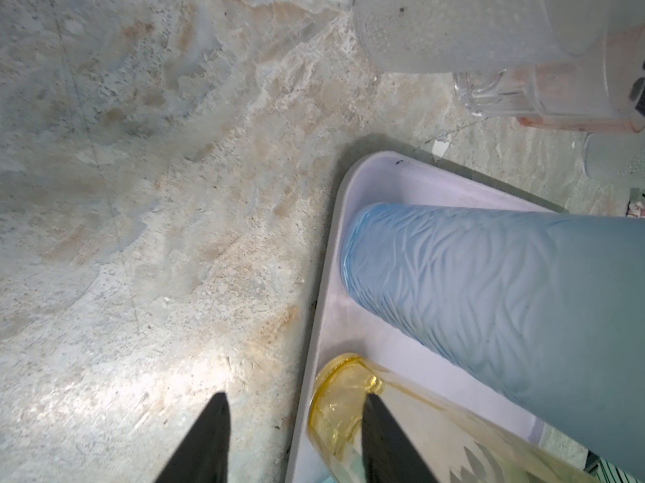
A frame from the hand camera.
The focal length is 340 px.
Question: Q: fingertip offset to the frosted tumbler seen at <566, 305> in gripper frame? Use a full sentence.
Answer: The TCP reaches the frosted tumbler seen at <566, 305> after a tool-frame translation of 8.8 centimeters right, 1.4 centimeters up and 2.3 centimeters forward.

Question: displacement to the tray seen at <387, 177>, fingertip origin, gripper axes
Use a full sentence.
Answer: The TCP reaches the tray seen at <387, 177> after a tool-frame translation of 6.3 centimeters right, 0.7 centimeters up and 14.8 centimeters forward.

